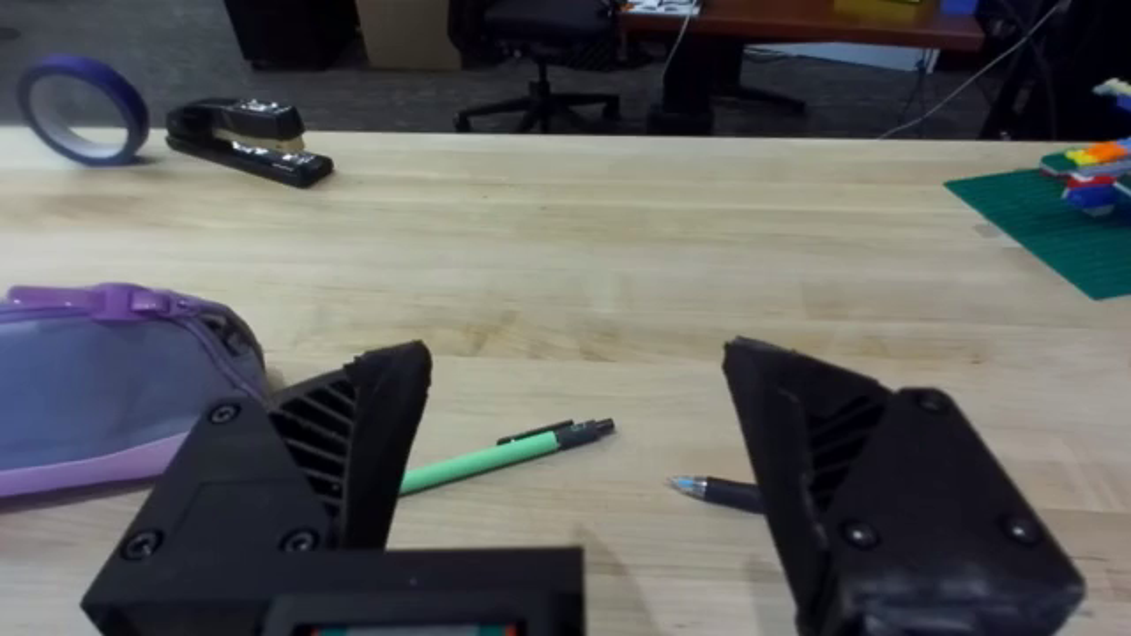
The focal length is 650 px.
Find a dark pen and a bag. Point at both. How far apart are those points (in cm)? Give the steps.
Dark pen: pixel (716, 490), depth ≈ 32.2 cm
Bag: pixel (106, 380), depth ≈ 30.6 cm
Offset in the image plane ≈ 29.8 cm
Depth offset = 32.2 - 30.6 = 1.6 cm
Straight-line distance = √(offset in the image plane² + depth offset²) = √(29.8² + 1.6²) = 29.8 cm
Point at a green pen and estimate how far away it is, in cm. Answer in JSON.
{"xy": [504, 451], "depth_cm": 34.0}
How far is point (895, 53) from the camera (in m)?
3.172
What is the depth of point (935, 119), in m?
2.746
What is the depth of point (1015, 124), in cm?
232.0
